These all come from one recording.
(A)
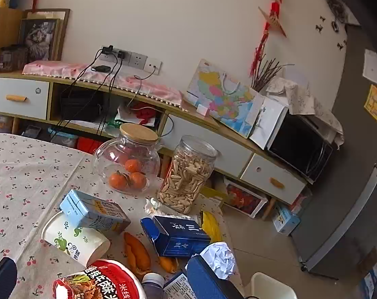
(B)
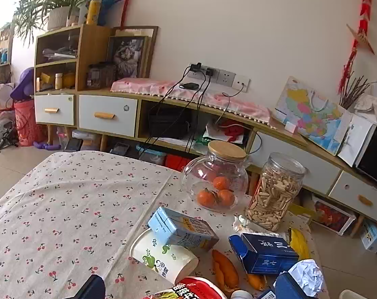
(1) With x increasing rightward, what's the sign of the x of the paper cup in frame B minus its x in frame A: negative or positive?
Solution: positive
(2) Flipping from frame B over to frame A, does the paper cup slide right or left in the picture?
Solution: left
